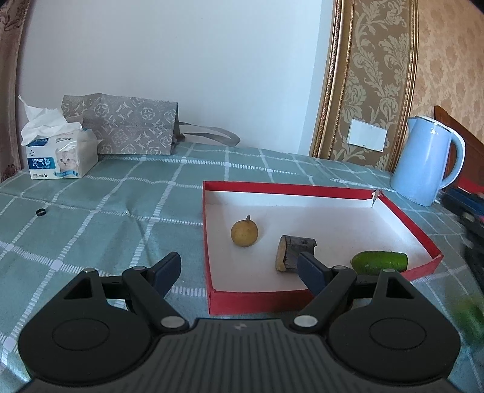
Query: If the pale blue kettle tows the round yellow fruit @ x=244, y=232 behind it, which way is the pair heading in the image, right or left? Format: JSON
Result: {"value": "right"}
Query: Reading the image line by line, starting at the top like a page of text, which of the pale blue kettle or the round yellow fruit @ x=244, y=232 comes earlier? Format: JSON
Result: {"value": "the pale blue kettle"}
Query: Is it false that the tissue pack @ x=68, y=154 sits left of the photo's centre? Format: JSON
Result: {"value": "no"}
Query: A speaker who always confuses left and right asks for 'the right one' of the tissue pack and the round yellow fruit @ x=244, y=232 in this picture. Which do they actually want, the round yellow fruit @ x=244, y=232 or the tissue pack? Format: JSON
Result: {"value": "the tissue pack"}
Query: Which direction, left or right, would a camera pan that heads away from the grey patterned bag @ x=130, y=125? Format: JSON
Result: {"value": "right"}
